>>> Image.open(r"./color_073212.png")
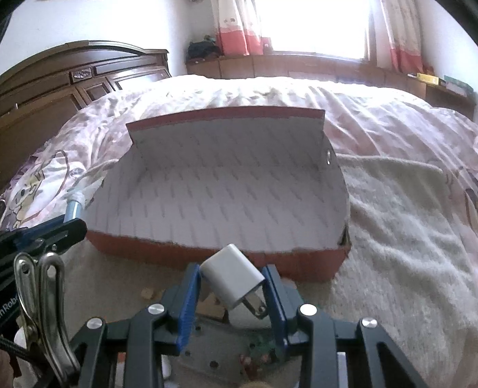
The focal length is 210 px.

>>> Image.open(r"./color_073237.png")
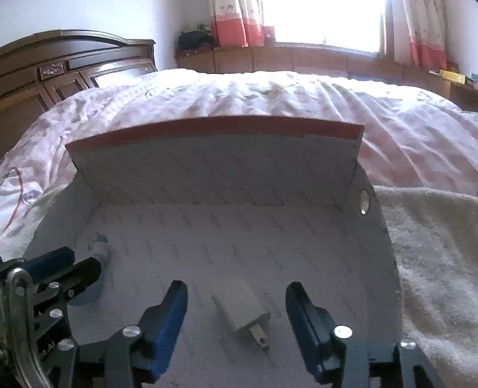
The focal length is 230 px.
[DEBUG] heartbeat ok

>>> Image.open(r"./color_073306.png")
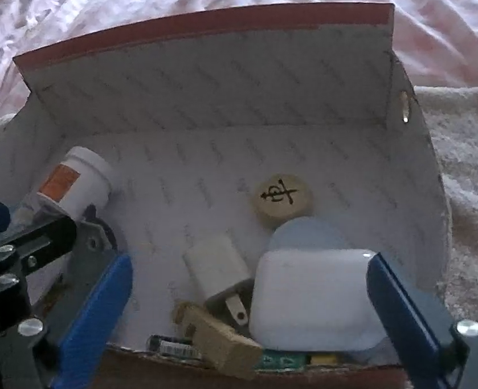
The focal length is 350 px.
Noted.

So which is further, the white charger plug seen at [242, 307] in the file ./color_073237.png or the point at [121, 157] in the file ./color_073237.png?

the point at [121, 157] in the file ./color_073237.png

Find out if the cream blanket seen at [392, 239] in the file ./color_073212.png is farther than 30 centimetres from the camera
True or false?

false

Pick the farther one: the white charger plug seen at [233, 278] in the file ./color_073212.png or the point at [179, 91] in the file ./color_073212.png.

the point at [179, 91] in the file ./color_073212.png

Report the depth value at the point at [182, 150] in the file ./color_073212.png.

approximately 29.6 centimetres

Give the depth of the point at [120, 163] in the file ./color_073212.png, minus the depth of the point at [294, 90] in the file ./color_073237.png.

-15.7 centimetres

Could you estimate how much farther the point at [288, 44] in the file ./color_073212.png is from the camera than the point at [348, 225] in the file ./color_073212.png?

approximately 201.5 centimetres

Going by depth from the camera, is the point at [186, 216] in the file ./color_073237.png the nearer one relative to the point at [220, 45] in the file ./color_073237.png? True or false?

true

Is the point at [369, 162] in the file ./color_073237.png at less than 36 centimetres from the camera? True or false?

true

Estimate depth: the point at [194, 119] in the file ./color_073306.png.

approximately 24.7 centimetres

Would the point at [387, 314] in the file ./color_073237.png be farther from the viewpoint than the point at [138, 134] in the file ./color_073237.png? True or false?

false

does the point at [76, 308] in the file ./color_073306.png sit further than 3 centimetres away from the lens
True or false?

true

